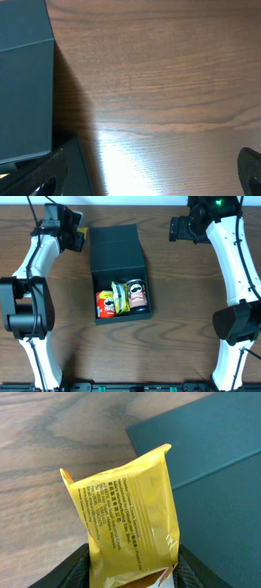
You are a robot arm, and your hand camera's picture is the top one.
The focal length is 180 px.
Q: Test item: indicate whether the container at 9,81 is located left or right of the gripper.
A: My answer: left.
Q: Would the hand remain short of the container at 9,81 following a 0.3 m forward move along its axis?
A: no
